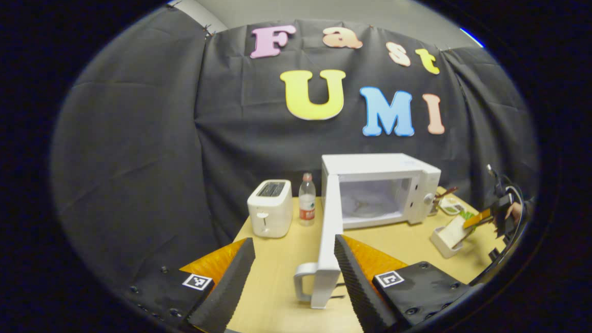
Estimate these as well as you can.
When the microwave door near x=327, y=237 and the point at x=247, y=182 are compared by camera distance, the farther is the point at x=247, y=182.
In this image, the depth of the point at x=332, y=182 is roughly 43 cm.
